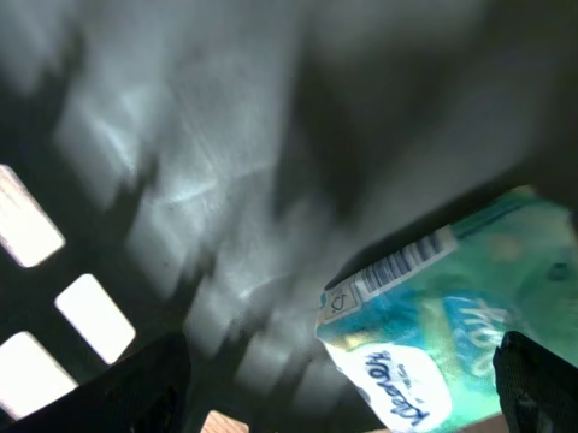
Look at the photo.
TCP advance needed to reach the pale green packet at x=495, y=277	0.4in
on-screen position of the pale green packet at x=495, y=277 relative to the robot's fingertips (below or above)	Above
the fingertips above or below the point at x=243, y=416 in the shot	Above
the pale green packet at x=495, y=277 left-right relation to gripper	Right
